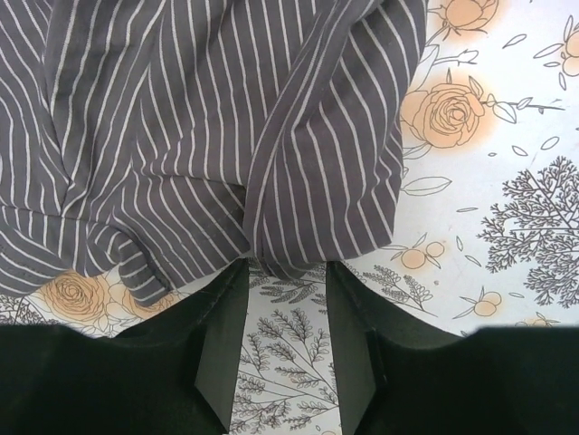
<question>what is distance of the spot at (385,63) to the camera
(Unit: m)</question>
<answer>0.117 m.</answer>
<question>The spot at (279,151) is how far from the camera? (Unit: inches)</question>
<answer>4.8 in.</answer>
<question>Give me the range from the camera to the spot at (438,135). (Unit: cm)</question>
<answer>15.0 cm.</answer>
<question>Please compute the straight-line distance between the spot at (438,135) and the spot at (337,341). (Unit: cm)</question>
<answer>9.6 cm.</answer>
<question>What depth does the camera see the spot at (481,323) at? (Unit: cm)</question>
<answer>18.2 cm.</answer>
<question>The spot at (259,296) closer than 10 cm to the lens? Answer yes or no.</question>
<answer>No.</answer>
